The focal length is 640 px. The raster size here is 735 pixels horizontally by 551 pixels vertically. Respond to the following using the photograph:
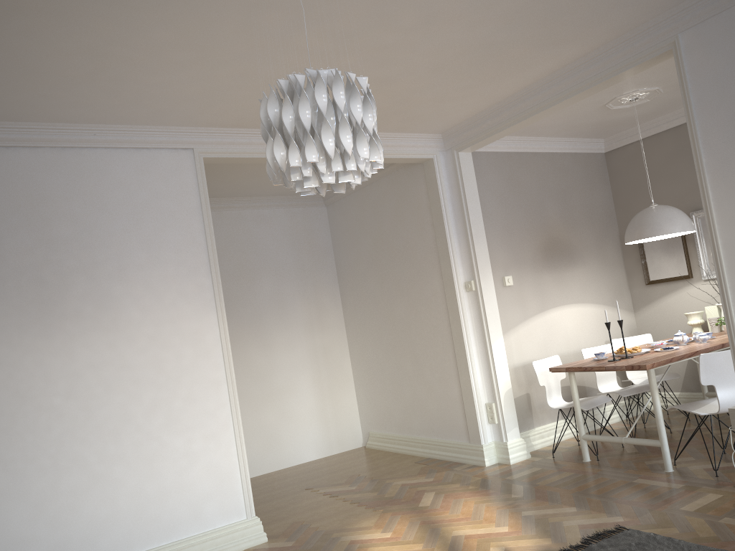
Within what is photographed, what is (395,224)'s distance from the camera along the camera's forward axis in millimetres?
6002

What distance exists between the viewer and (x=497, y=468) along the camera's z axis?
509cm

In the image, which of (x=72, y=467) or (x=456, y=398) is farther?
(x=456, y=398)

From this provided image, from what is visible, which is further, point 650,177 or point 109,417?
point 650,177

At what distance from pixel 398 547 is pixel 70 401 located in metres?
2.10

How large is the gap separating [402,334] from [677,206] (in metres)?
2.86

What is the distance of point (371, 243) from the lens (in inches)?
252

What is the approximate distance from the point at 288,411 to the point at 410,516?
258 centimetres

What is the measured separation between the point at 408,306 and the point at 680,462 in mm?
2577

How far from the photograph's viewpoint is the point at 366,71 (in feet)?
12.4

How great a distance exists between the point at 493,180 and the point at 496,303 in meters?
1.17

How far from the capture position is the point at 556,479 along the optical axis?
179 inches

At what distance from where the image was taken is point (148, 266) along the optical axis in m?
4.07

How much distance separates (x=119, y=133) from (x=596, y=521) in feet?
12.1

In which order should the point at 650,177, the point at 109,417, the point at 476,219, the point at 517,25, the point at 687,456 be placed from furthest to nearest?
the point at 650,177, the point at 476,219, the point at 687,456, the point at 109,417, the point at 517,25

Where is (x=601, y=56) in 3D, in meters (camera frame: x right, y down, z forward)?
(1.48, -1.45, 4.03)

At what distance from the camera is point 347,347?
699 centimetres

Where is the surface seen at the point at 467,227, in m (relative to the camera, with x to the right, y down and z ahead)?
(0.84, -0.48, 5.34)

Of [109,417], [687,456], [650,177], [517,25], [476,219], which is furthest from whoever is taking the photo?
[650,177]

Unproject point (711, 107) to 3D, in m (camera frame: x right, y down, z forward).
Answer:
(1.92, -0.99, 3.54)

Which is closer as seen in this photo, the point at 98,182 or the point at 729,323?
the point at 729,323

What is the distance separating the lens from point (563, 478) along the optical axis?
453 cm

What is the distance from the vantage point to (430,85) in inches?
164
